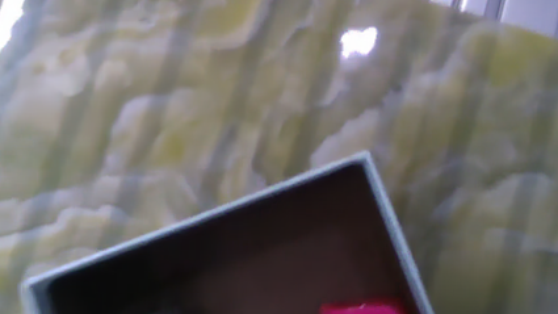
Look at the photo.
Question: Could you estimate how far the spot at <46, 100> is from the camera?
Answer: Roughly 31.8 cm from the viewpoint.

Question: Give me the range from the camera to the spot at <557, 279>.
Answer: Depth: 29.7 cm.

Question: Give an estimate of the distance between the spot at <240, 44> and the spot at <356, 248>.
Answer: My estimate is 12.4 cm.

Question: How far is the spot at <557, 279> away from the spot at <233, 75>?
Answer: It's about 19.8 cm.

